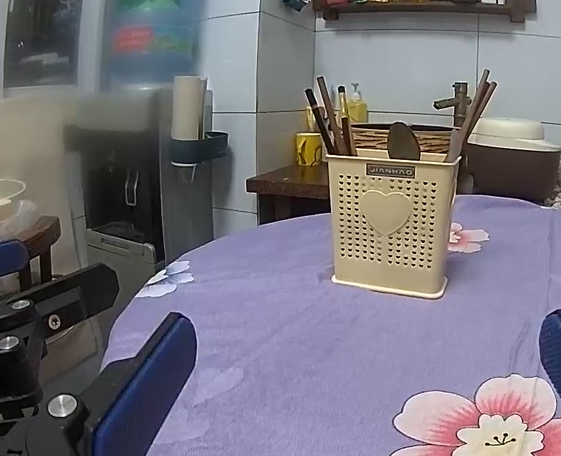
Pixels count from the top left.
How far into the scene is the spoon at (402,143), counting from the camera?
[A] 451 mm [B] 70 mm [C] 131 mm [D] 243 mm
A
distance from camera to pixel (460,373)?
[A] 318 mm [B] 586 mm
A
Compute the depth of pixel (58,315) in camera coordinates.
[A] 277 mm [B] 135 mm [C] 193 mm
B
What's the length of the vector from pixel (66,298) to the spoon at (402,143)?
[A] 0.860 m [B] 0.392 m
B
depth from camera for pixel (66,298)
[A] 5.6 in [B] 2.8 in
A
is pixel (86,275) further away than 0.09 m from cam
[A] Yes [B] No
A
